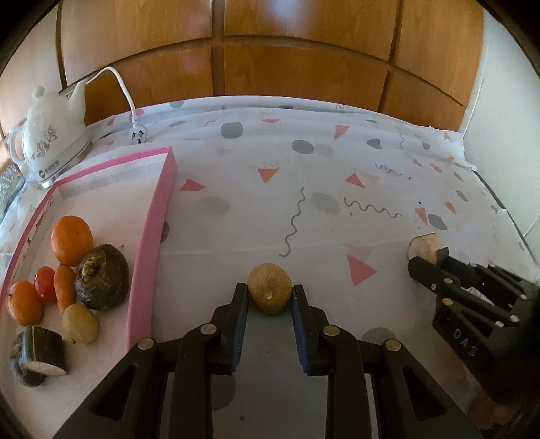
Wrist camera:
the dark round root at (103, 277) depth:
92 mm
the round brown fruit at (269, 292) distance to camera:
107 mm
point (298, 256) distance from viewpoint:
147 mm
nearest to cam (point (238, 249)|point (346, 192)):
Point (238, 249)
